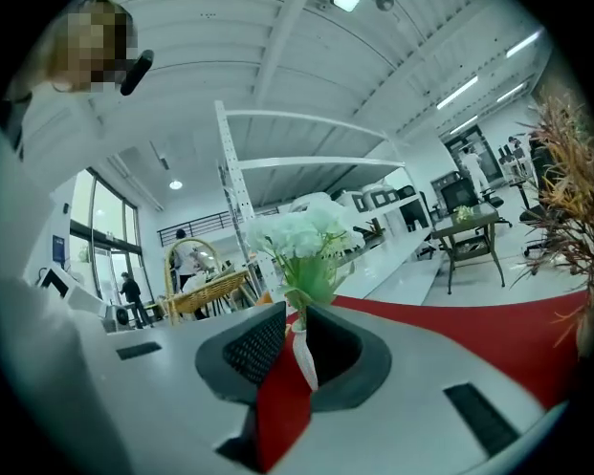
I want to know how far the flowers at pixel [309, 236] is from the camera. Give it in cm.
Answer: 13.5 centimetres
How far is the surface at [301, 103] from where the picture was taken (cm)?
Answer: 163.8 centimetres
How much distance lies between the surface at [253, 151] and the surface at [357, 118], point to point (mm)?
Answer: 2437 millimetres
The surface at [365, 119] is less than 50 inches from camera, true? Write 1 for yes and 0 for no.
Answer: 0
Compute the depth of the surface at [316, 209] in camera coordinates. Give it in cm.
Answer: 14.4 centimetres
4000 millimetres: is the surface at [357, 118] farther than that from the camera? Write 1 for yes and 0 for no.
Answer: 0
